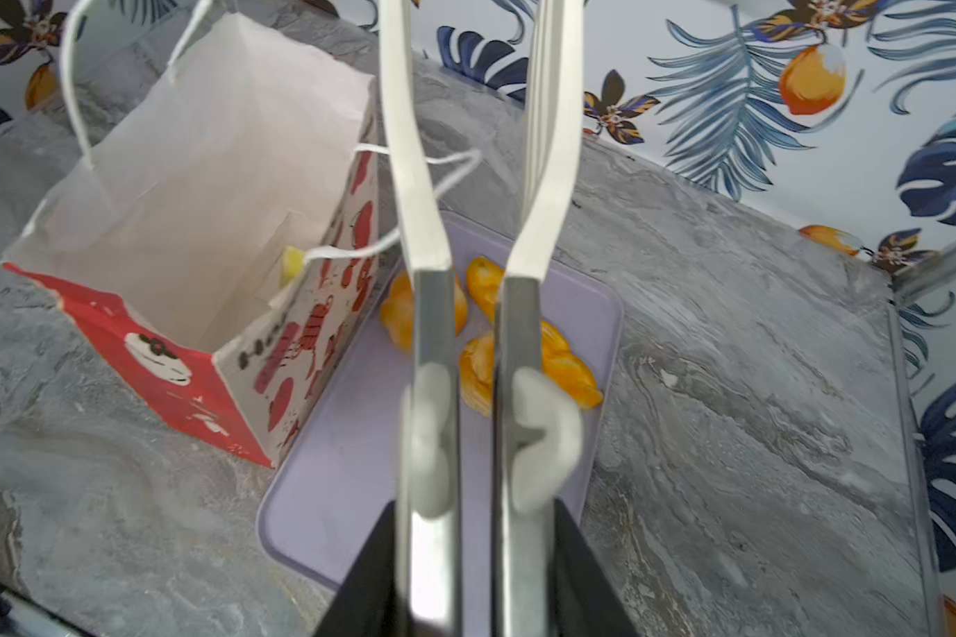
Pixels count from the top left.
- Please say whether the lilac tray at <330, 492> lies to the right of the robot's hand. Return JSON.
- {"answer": false}
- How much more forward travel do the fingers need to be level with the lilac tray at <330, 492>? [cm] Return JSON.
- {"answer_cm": 23.2}
